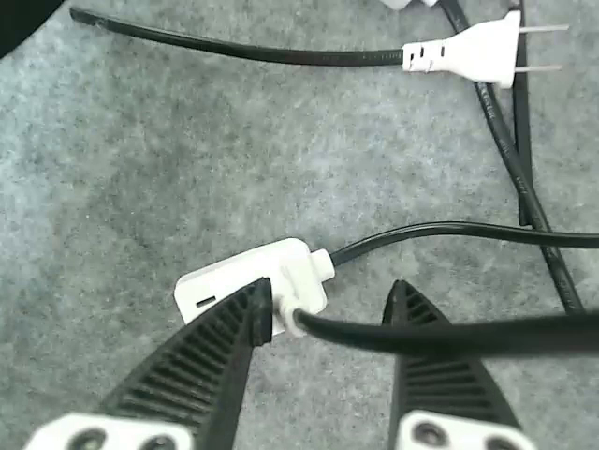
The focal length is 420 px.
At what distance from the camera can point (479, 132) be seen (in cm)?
16.0

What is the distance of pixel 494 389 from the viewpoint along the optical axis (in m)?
0.086

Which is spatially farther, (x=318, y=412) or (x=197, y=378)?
(x=318, y=412)

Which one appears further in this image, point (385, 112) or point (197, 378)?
point (385, 112)

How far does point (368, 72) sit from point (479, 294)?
95mm

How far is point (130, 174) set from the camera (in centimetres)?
16.7

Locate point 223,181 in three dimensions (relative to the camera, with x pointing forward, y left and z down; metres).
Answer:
(0.166, 0.028, -0.015)

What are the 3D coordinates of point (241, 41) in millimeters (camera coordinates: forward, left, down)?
(160, 20, -67)

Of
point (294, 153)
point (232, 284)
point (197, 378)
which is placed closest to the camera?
point (197, 378)

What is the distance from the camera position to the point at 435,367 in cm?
9.2

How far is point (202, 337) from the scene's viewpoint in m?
0.102

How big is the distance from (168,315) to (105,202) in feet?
0.169

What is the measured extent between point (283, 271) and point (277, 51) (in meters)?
0.082

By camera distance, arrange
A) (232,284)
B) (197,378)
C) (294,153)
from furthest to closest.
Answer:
(294,153) → (232,284) → (197,378)

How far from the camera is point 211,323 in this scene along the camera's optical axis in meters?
0.107

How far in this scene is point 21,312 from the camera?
0.175 metres

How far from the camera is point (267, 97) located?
0.532 feet

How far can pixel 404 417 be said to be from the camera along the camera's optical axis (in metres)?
0.078

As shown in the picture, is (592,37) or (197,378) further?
(592,37)

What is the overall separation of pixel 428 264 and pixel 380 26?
9.1cm

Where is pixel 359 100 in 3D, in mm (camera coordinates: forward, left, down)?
(161, -24, -45)

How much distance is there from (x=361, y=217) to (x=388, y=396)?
7.3cm

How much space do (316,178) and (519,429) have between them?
0.107m
